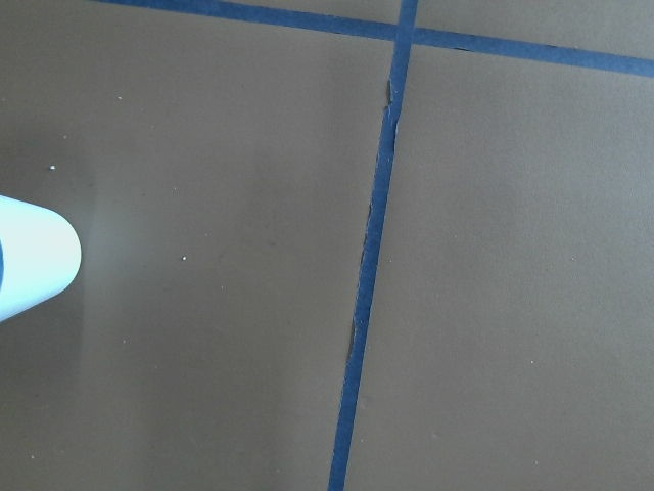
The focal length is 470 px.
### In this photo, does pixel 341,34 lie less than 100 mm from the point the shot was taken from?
No.

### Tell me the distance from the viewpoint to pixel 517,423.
It's 298 mm away.

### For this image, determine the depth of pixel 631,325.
Pixel 631,325 sits about 293 mm away.

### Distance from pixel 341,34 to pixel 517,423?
My estimate is 266 mm.

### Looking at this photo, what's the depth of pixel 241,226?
It's 296 mm away.

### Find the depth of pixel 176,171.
The depth is 295 mm.

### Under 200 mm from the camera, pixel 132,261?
No.

